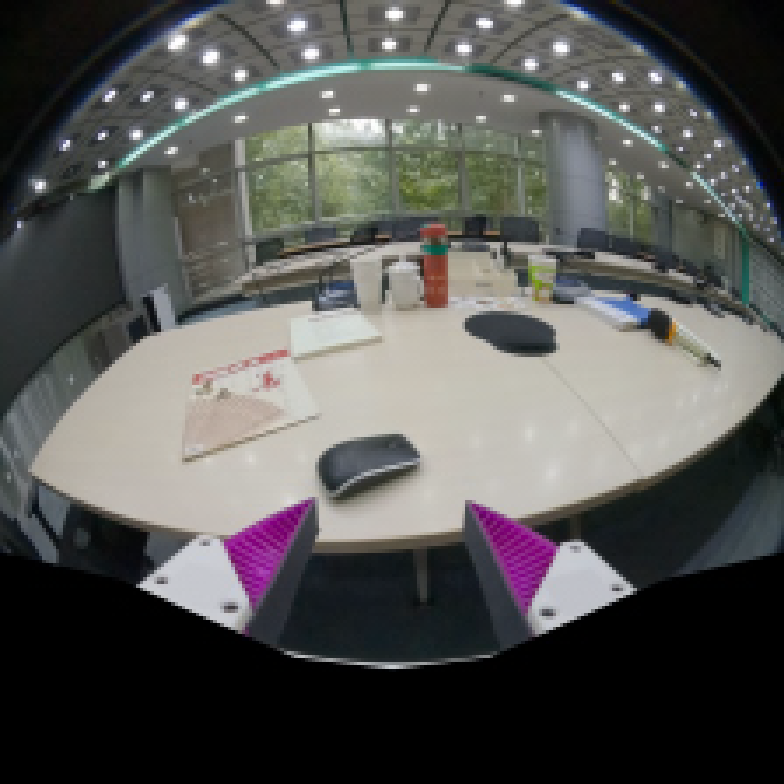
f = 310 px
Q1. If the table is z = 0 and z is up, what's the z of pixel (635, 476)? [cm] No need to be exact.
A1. Its height is 0 cm.

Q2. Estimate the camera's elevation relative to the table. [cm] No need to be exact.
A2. It's 24 cm up.

